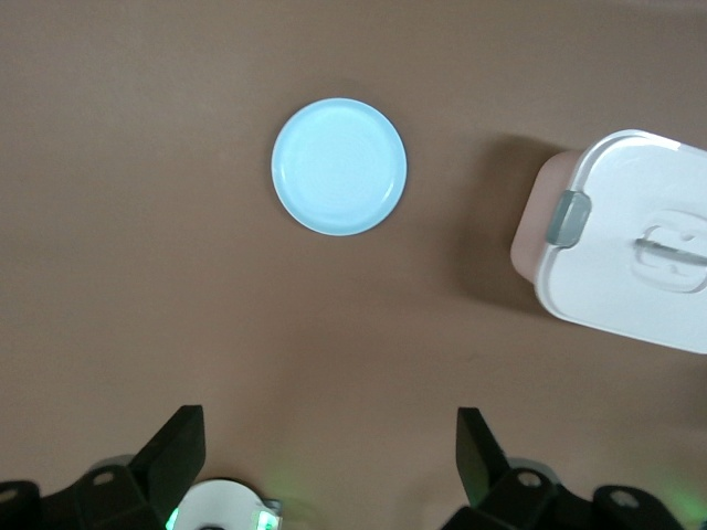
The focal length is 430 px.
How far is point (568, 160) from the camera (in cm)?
54.7
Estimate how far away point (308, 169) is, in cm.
60.2
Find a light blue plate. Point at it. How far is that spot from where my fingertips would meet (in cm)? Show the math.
Where the fingertips would meet: pixel (330, 431), depth ≈ 16.4 cm
Light blue plate: pixel (339, 165), depth ≈ 60.6 cm
Ahead = object depth − fingertip depth = 60.6 − 16.4 = 44.2 cm
Right of the fingertips ≈ -1.4 cm
Down from the fingertips ≈ -21.0 cm
Distance = √(ahead² + right² + down²) = √(44.2² + (-1.4)² + (-21.0)²) = 49.0 cm
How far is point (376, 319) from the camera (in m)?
0.675
